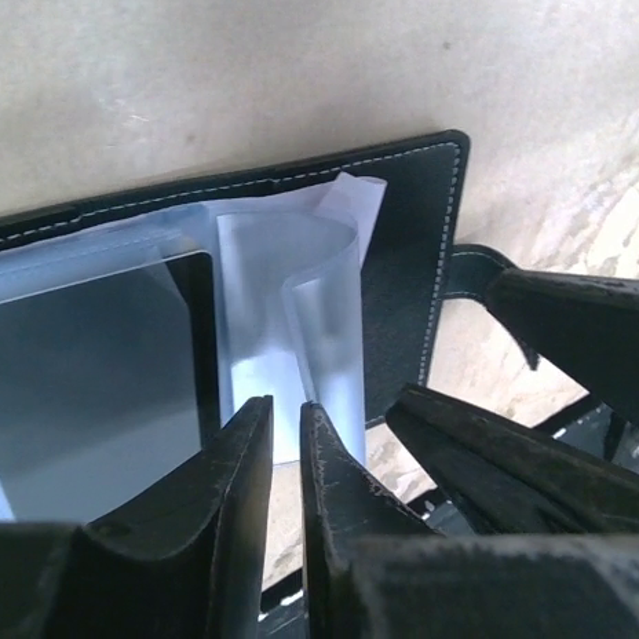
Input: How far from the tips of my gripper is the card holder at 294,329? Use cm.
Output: 2.1
